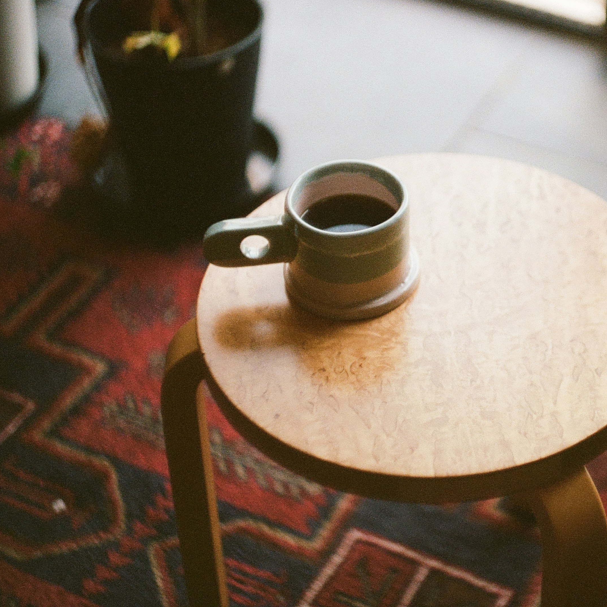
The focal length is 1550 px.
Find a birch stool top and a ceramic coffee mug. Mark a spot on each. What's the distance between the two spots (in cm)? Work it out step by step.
Birch stool top: at (453, 349), depth ~ 112.4 cm
Ceramic coffee mug: at (331, 241), depth ~ 108.7 cm
Offset across the image ~ 11.5 cm
Depth offset = 112.4 - 108.7 = 3.7 cm
Straight-line distance = sqrt(offset across the image**2 + depth offset**2) = sqrt(11.5**2 + 3.7**2) = 12.1 cm
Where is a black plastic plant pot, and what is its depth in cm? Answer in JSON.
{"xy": [178, 113], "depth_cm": 151.7}
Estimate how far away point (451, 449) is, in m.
1.061
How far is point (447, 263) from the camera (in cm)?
118.4
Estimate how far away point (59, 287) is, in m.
1.573
